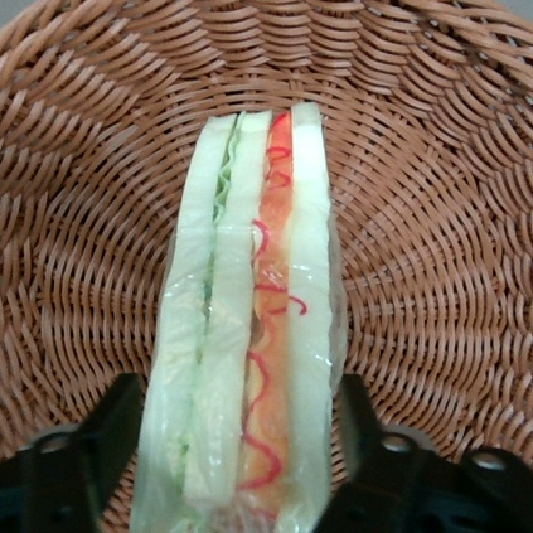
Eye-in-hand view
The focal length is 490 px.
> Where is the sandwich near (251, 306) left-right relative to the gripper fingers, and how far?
0.4 cm to the right
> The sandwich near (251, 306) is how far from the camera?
approximately 13.8 cm
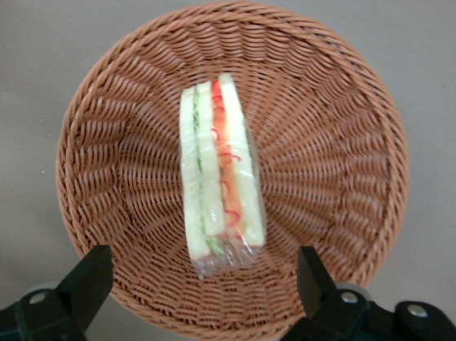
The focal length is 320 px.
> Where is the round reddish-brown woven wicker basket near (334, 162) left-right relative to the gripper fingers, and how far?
11.1 cm to the right
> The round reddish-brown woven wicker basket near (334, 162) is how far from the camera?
approximately 29.9 cm
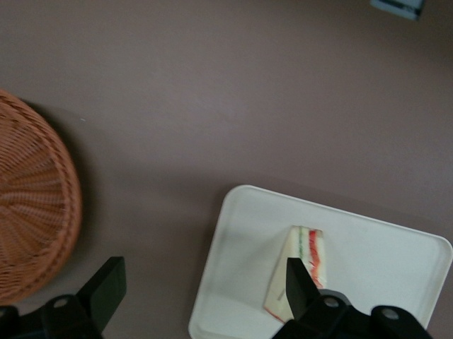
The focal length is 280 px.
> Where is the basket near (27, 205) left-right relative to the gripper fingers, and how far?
26.4 cm to the left
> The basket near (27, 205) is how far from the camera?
approximately 37.7 cm
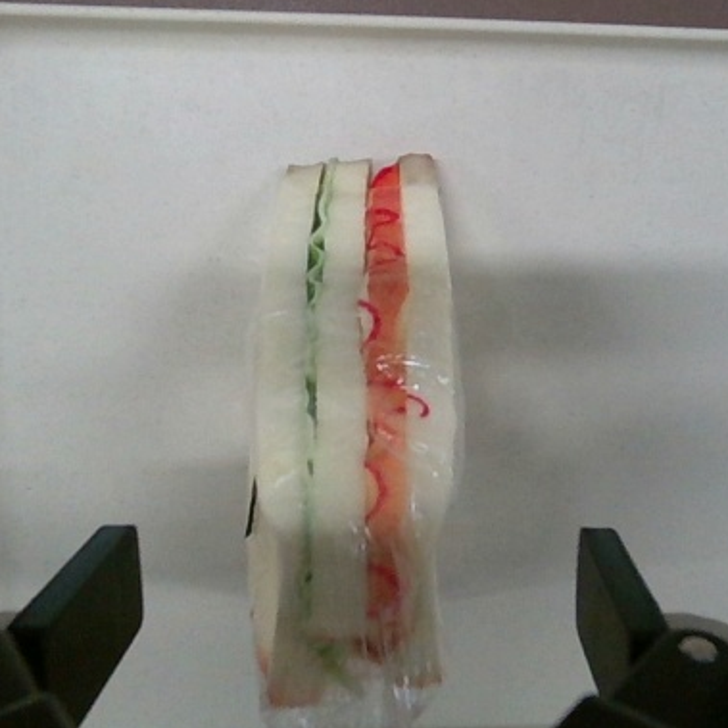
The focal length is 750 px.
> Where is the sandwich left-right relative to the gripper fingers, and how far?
0.3 cm to the left
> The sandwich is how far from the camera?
approximately 17.0 cm
